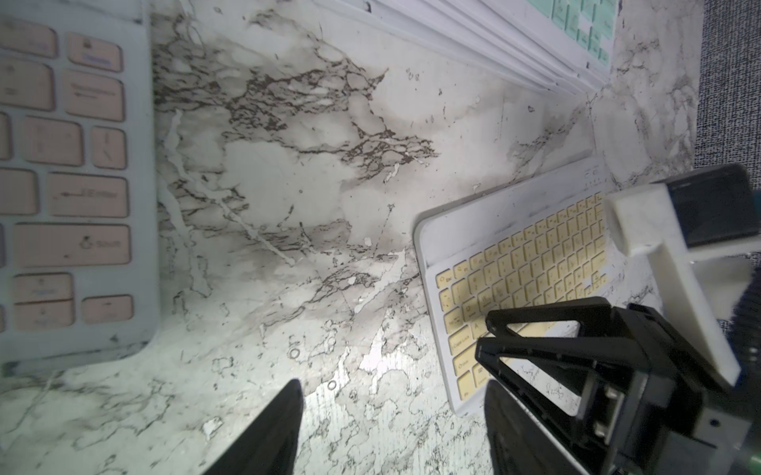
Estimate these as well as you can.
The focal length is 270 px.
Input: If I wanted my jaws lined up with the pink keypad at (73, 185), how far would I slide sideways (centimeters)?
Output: 11.3 cm left
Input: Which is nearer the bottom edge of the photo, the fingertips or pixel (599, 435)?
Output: pixel (599, 435)
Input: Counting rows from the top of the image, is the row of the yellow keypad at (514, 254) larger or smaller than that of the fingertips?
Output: smaller
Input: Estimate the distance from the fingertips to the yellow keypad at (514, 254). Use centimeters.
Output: 17.8 cm
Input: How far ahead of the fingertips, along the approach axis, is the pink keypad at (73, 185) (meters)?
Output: 0.032 m
